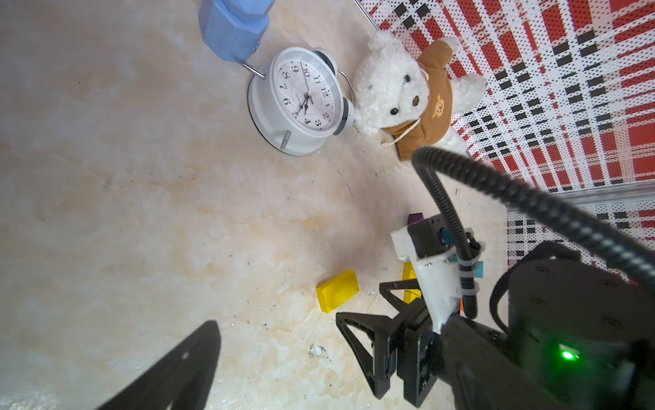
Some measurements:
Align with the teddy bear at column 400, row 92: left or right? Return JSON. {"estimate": "right"}
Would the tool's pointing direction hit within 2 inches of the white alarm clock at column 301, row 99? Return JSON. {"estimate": false}
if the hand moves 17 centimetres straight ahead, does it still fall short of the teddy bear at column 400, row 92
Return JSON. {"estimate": true}
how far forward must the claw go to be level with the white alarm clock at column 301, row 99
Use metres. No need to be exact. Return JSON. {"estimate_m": 0.23}
